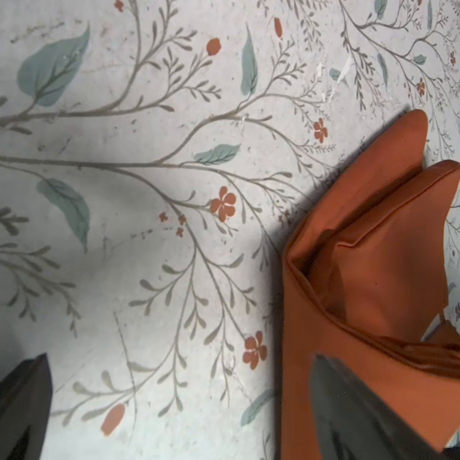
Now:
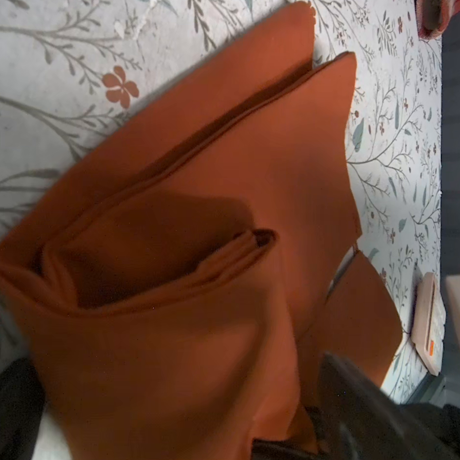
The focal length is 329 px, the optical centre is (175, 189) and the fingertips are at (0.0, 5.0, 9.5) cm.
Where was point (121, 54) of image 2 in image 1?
[322, 111]
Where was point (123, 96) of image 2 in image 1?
[321, 136]
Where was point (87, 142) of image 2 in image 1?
[304, 160]
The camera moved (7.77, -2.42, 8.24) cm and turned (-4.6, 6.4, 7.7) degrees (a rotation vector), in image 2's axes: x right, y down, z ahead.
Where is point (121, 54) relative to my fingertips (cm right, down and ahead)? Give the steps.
Same point in image 1: (322, 111)
Lens distortion: small
Corrected for the turn = (322, 111) rotated by (4.6, -6.4, -7.7) degrees = (270, 70)
Shift in x = 270 − 121 = 149 px
Pixels from centre = 270 − 175 = 95 px
Depth = (focal length × move right − pixels from centre × move ahead) / shift = (329 × 7.77 − 95 × 8.24) / 149 = (2556.33 − 782.8) / 149 = 1773.53 / 149 = 11.9 cm
Right of the camera ≈ -2.0 cm
Down from the camera ≈ -4.6 cm
Offset = (right, down, depth) − fingertips = (-2.0, -4.6, 11.9) − (0.0, 5.0, 9.5) = (-2.0, -9.6, 2.4) cm
Between the fingers? no
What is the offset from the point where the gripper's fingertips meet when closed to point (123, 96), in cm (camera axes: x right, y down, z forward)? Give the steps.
Same point in image 1: (321, 136)
Lens distortion: small
Corrected for the turn = (321, 136) rotated by (4.6, -6.4, -7.7) degrees = (271, 95)
Shift in x = 271 − 123 = 148 px
Pixels from centre = 271 − 175 = 96 px
Depth = (focal length × move right − pixels from centre × move ahead) / shift = (329 × 7.77 − 96 × 8.24) / 148 = (2556.33 − 791.04) / 148 = 1765.29 / 148 = 11.9 cm
Right of the camera ≈ -1.9 cm
Down from the camera ≈ -3.2 cm
Offset = (right, down, depth) − fingertips = (-1.9, -3.2, 11.9) − (0.0, 5.0, 9.5) = (-1.9, -8.2, 2.4) cm
Between the fingers? no
